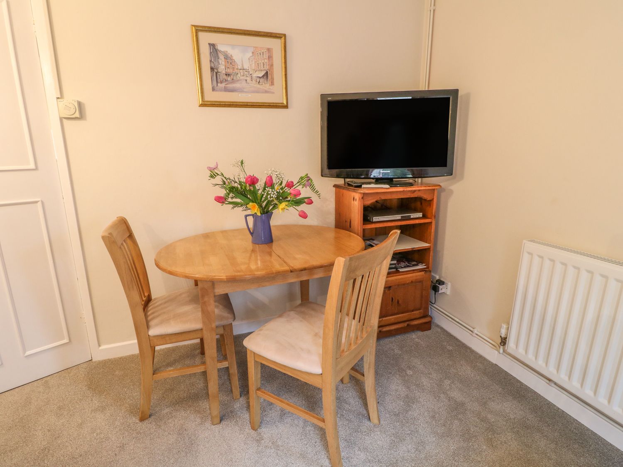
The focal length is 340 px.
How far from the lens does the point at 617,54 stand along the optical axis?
1388mm

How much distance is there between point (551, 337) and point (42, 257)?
263 cm

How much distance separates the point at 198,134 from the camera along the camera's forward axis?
2.05m

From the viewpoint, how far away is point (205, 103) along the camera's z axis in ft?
6.63

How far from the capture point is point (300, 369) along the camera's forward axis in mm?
1315

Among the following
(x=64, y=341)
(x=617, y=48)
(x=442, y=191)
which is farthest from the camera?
(x=442, y=191)

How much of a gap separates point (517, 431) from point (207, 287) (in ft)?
4.99

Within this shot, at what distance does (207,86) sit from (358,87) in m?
1.00

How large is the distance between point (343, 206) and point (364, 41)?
3.65 ft

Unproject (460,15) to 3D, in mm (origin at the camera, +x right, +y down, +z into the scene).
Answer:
(917, -1340, 2111)

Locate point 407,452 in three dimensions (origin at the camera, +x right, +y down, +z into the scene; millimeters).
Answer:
(404, 923, 1449)

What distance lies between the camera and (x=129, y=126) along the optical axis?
75.4 inches

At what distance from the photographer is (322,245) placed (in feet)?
5.89

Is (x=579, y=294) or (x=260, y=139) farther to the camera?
(x=260, y=139)

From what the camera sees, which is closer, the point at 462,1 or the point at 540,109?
the point at 540,109

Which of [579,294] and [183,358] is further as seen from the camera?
[183,358]

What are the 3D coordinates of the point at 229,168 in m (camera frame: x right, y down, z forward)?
(-0.51, -0.41, 2.16)

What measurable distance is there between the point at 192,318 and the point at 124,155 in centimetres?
104

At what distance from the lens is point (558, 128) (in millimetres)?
1631

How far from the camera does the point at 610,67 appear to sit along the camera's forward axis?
142 cm

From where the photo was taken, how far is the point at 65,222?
190cm

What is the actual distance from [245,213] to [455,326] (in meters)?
1.61

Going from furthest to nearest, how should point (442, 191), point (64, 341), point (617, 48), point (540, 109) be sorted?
point (442, 191) > point (64, 341) > point (540, 109) > point (617, 48)
